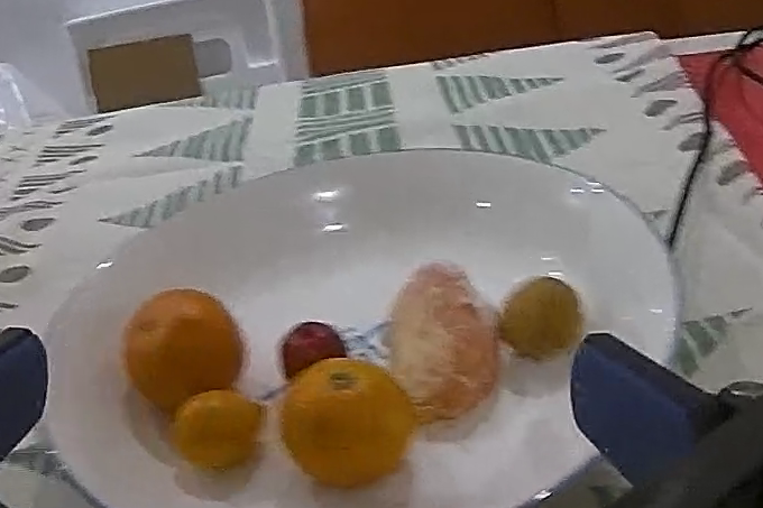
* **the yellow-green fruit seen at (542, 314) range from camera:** 24.8 cm
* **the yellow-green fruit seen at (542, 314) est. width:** 2.7 cm
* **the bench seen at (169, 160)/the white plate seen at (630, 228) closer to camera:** the white plate
